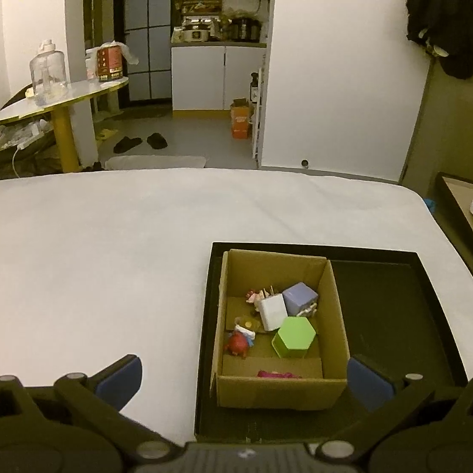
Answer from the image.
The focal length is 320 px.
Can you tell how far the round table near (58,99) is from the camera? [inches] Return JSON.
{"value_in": 27.3}
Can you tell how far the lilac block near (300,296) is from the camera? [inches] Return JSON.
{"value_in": 17.5}
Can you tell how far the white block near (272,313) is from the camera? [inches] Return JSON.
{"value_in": 17.1}
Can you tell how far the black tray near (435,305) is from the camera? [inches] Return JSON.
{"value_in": 19.1}
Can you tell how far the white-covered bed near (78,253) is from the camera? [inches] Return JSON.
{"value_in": 22.3}
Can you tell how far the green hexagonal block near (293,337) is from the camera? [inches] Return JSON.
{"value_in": 15.5}
